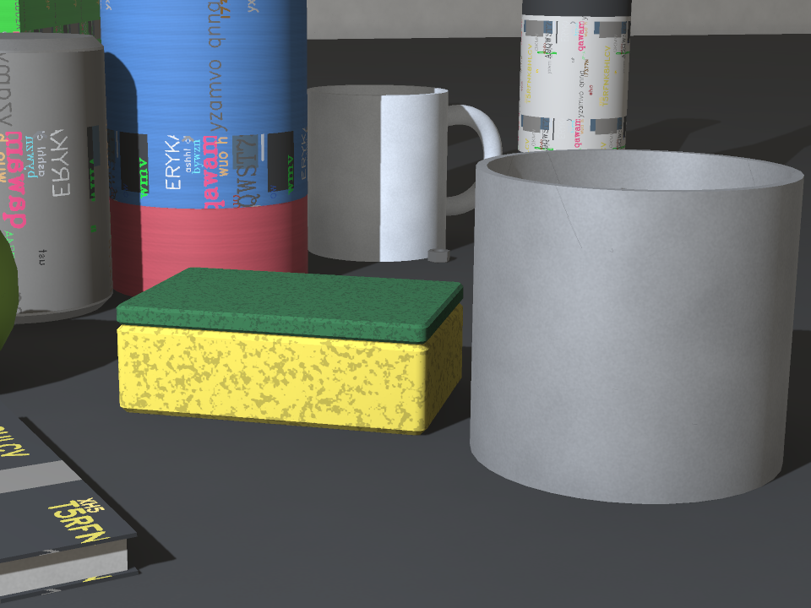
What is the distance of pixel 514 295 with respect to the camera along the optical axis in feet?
1.237

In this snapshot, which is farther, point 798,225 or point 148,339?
point 148,339

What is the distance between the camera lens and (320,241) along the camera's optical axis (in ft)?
2.281

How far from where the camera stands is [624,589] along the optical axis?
31.9cm

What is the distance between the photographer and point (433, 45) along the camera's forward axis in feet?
9.573

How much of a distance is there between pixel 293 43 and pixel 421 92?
140 mm

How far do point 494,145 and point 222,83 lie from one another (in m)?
0.197

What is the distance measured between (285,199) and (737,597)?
0.333 metres

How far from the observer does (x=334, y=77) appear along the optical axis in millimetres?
1948

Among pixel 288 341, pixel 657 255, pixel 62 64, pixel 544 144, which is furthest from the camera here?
pixel 544 144

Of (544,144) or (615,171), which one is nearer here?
(615,171)

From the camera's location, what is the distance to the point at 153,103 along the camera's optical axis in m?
0.579

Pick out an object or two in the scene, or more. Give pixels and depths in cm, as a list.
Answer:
- nut (438, 255): 68.3 cm
- mug (633, 322): 36.1 cm

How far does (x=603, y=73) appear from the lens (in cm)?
76.3

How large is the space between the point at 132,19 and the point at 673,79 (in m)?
1.491

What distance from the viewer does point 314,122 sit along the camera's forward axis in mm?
687

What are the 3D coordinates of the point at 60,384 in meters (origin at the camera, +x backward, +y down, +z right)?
(-0.474, 0.027, -0.116)

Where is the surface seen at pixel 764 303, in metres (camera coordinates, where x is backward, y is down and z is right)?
(-0.371, 0.000, 0.094)
